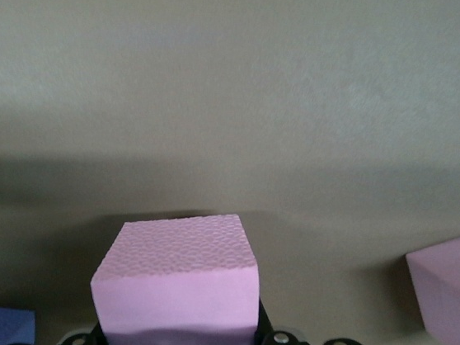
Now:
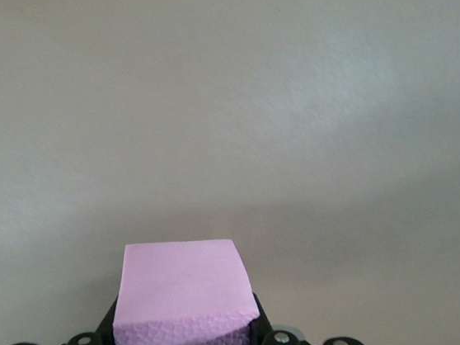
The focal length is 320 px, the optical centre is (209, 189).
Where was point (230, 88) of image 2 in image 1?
out of view
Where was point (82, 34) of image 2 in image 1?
out of view
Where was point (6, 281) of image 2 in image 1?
[196, 67]
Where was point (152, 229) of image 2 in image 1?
[440, 71]
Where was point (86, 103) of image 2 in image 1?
out of view
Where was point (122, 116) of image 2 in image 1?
out of view
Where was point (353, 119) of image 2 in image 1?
out of view
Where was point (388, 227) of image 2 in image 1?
out of view
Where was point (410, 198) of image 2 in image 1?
out of view
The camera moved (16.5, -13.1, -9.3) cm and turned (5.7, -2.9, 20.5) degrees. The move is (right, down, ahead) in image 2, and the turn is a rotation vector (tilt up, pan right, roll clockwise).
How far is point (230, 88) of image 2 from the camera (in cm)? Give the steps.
Match in image 1: out of view, so can't triangulate
Depth ≈ 26.8 cm
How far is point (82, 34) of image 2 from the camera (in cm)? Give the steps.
Match in image 1: out of view, so can't triangulate
Depth ≈ 26.6 cm
